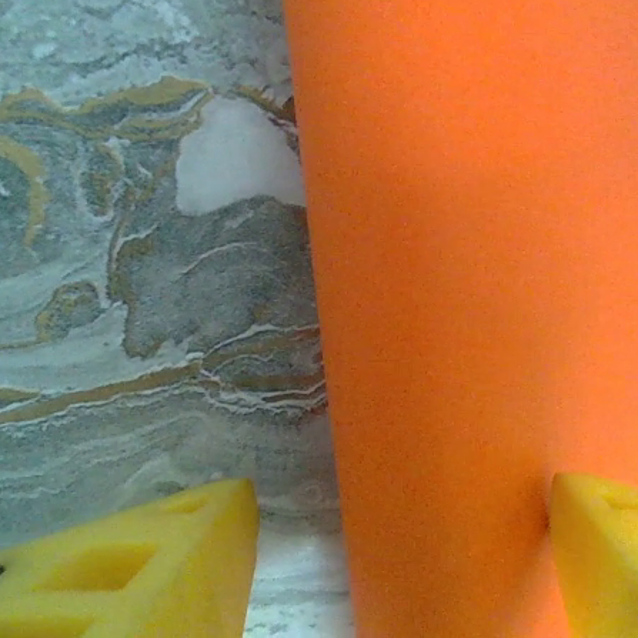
What's the straight-line gap from fingertip to the bright orange paper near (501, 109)?

I'd put it at 6.6 cm.

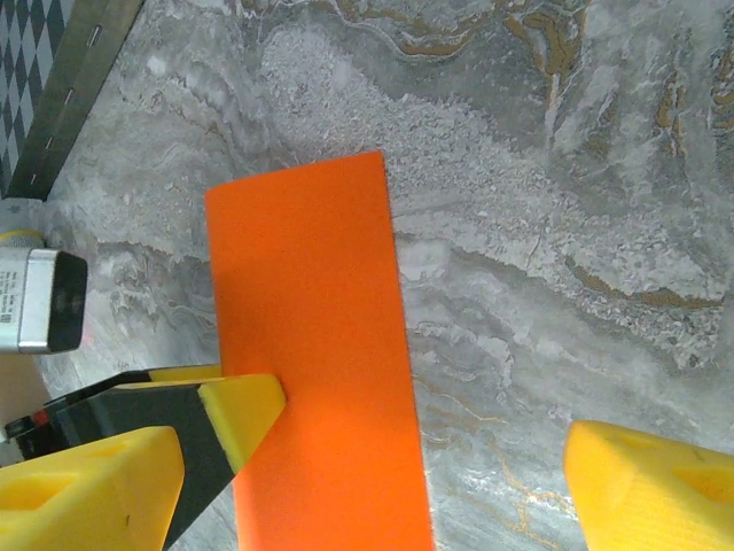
What's the straight-line gap from fingertip to the bright orange paper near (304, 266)?

I'd put it at 11.6 cm.

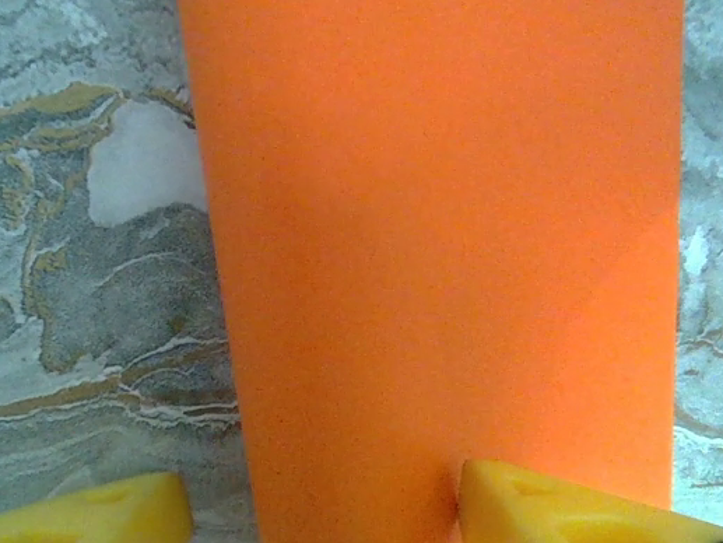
What's the straight-line gap from fingertip to the bright orange paper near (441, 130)?

I'd put it at 6.2 cm.

